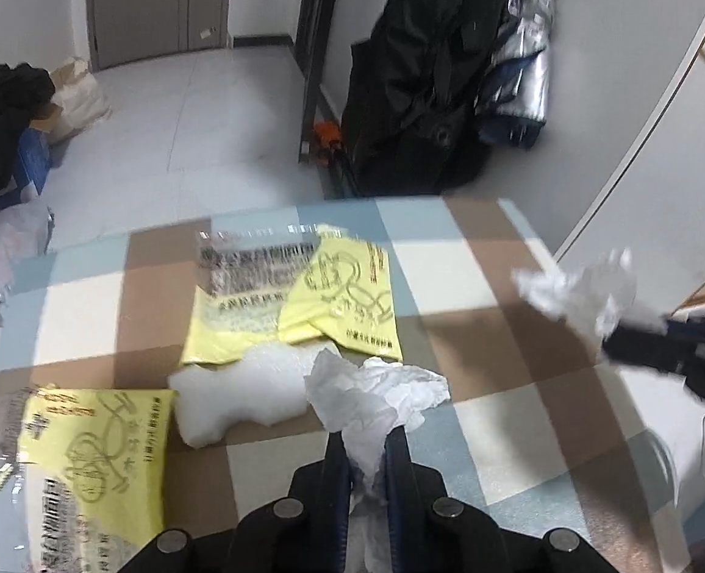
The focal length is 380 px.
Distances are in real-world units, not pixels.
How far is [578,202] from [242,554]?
42.3 cm

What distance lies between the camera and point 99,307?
20.1 centimetres

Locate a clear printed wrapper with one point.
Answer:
(249,276)

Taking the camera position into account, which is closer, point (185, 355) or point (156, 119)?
point (185, 355)

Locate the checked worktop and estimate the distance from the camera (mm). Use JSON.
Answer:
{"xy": [518, 416], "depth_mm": 202}

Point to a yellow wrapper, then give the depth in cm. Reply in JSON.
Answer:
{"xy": [347, 300], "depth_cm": 20.5}

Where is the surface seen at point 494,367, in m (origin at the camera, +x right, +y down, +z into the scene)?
(0.090, 0.049, 0.221)

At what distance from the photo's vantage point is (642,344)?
0.125 metres

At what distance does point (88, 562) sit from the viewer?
10.3 centimetres

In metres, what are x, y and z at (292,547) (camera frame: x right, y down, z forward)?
(-0.013, 0.054, 0.064)

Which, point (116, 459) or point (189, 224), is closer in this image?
point (116, 459)

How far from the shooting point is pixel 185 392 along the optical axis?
0.158 meters

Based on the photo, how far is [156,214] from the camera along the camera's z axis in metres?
0.856

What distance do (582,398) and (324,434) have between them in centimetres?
17.7

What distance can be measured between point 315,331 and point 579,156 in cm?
34.3

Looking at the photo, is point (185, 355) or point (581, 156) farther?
point (581, 156)

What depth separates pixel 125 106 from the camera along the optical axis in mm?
1259

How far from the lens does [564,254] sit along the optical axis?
15.97 inches

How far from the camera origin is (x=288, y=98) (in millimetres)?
1371

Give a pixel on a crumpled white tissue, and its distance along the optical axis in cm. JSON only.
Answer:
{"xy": [375, 398], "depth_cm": 12.2}

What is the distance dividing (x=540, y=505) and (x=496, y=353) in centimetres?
10.1
